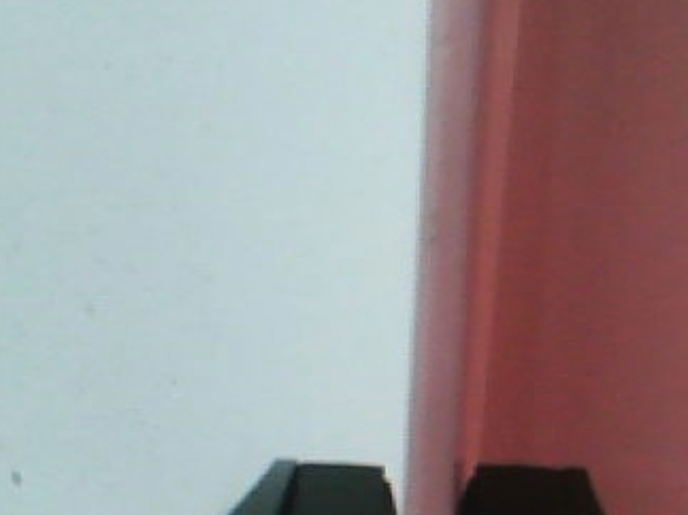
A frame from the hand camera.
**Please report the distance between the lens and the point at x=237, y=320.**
roughly 20.8 cm

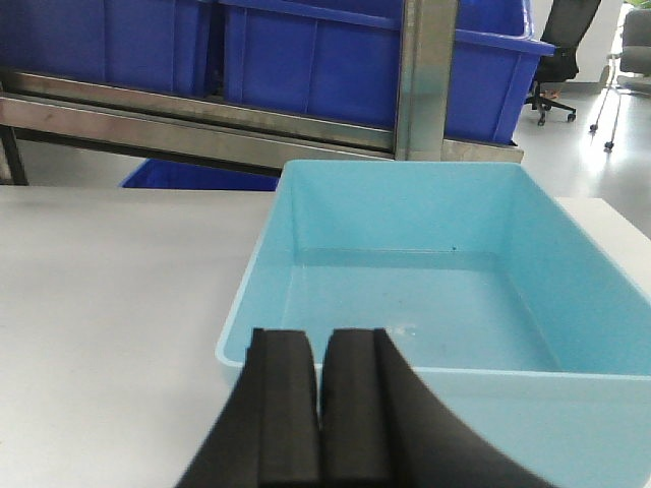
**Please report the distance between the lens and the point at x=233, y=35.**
roughly 73.4 cm

